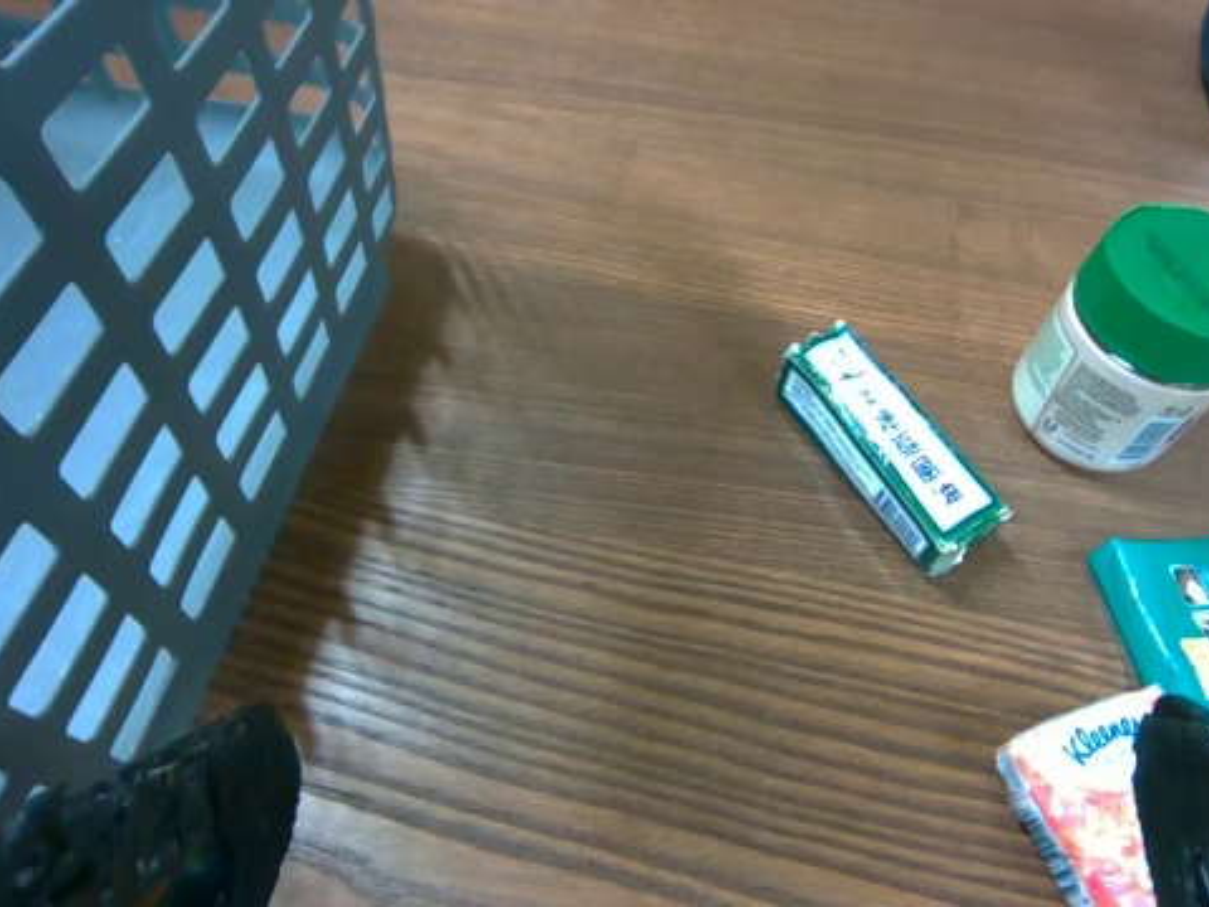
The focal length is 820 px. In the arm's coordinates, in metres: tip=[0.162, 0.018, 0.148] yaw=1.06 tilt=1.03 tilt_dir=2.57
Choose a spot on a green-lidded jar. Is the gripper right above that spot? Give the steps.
Green-lidded jar: at (1180, 303)
Where the gripper would land: (659, 884)
Gap right in the picture ≈ 0.158 m
Gap up in the picture ≈ 0.162 m
Picture right, in the arm's axes = (cos(yaw), sin(yaw)) = (cos(1.06), sin(1.06)) = (0.489, 0.872)
Picture up, in the arm's axes = (-sin(yaw), cos(yaw)) = (-0.872, 0.489)
Move = gap right × picture right + gap up × picture up = 0.158 × (0.489, 0.872) + 0.162 × (-0.872, 0.489) = (-0.064, 0.217) m
Goal = tip + move = (0.162, 0.018) + (-0.064, 0.217) = (0.098, 0.235) m
Distance to move = √((-0.064)² + 0.217²) = 0.226 m
Lined up (within 0.02 m)? 0.226 ≥ 0.02, so no
